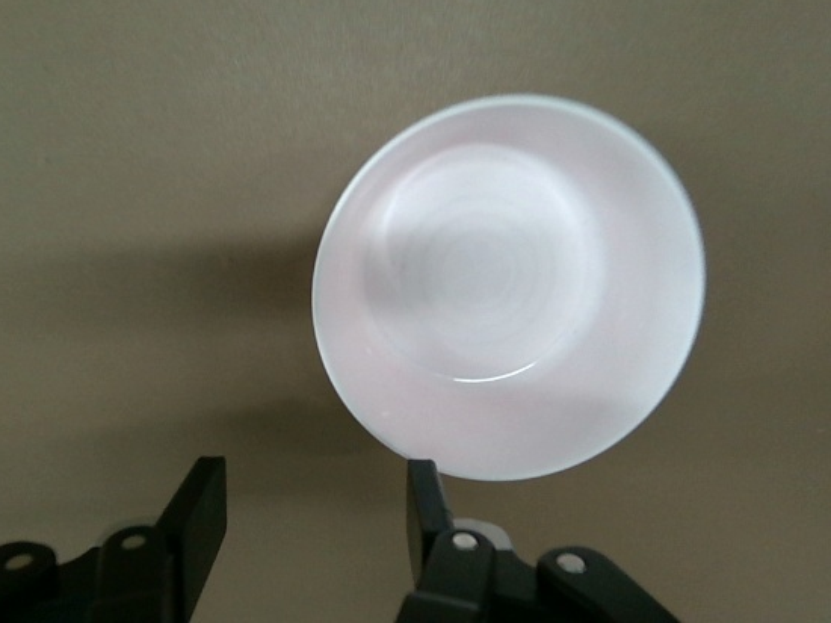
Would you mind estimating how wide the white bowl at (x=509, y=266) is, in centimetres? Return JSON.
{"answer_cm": 12.6}

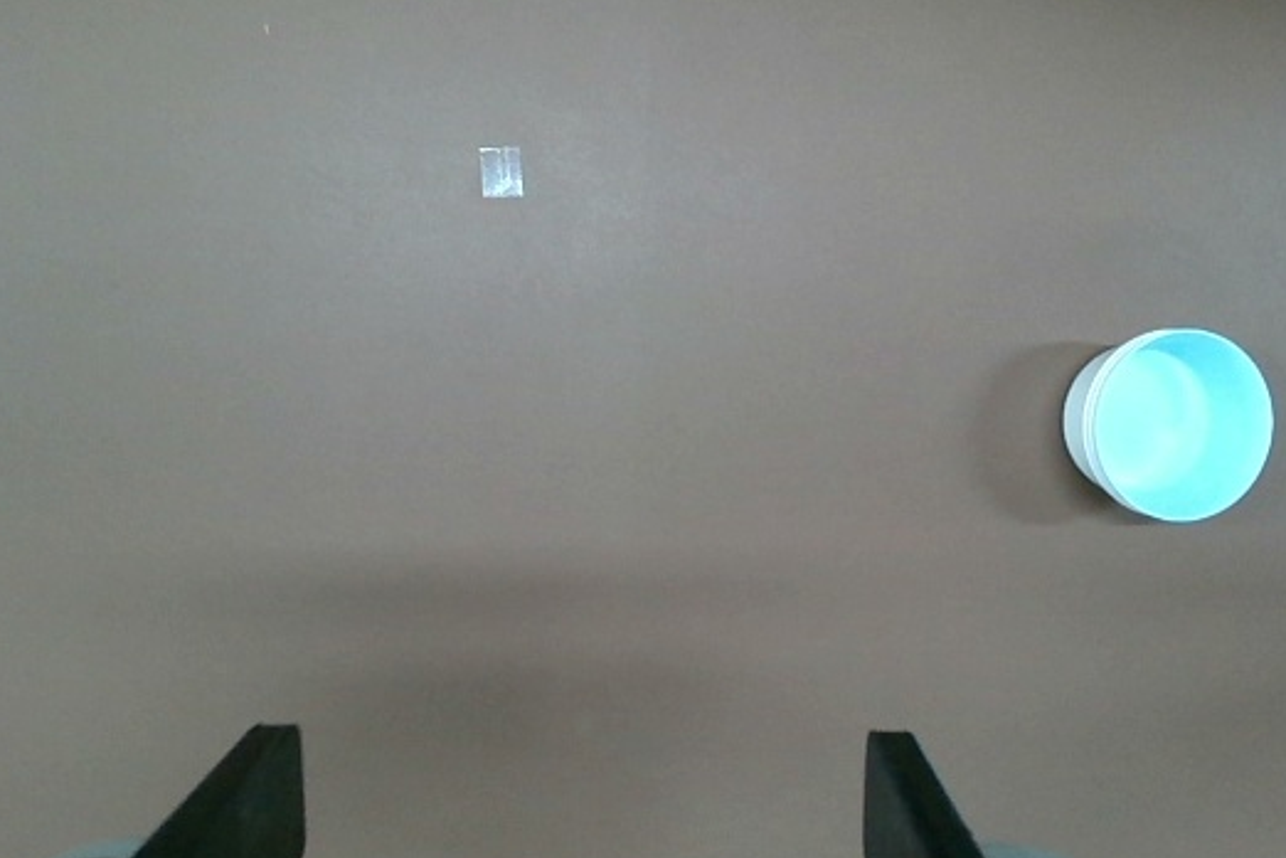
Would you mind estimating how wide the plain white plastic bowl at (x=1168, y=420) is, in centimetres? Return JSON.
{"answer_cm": 12.7}

